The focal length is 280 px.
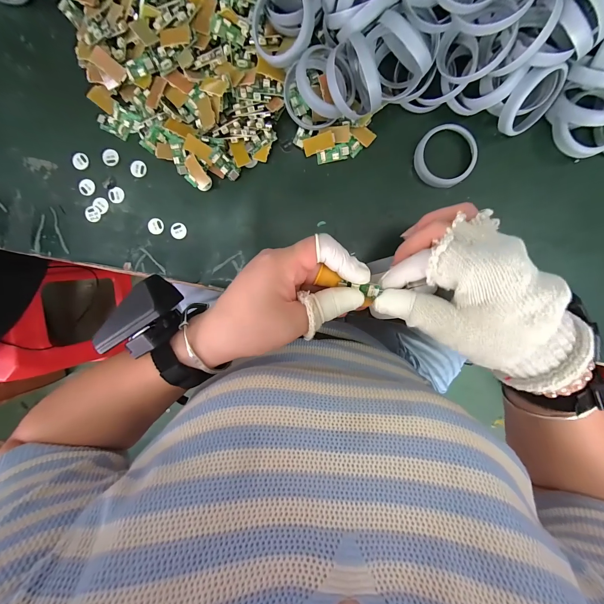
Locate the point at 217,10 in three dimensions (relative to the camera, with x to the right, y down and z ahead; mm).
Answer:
(-83, -284, 276)

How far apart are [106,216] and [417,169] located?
1.113 ft

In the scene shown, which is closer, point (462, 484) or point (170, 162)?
point (462, 484)

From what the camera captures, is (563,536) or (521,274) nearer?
(521,274)

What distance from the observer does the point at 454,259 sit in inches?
7.19

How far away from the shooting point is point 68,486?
0.633ft

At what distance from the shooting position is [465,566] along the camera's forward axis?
14.8cm

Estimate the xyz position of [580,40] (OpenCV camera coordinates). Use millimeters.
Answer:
(215, -202, 219)

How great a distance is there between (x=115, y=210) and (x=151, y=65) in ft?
0.488

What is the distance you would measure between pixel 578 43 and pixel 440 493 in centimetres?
34.6

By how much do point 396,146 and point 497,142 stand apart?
0.335 ft

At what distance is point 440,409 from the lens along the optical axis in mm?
204

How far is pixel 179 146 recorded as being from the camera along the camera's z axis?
291mm

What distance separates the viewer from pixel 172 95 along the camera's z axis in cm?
28.8

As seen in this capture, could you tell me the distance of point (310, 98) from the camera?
0.848 feet

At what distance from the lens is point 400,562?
5.89 inches

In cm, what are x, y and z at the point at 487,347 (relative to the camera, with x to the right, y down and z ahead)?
(12.2, 3.0, 18.7)

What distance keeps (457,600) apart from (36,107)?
1.765 ft

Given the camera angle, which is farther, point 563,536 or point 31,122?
point 31,122

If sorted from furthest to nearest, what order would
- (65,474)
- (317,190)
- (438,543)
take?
1. (317,190)
2. (65,474)
3. (438,543)

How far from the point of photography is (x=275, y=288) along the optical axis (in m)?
0.197

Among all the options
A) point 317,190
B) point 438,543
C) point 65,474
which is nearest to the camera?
point 438,543

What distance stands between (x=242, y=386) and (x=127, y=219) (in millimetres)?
236
